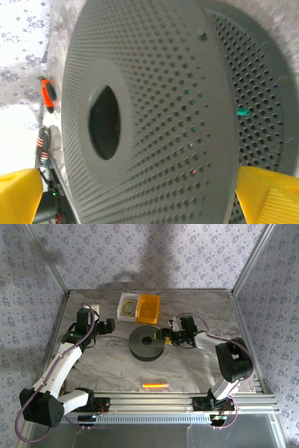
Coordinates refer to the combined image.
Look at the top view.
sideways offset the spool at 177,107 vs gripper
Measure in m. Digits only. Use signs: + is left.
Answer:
-0.015
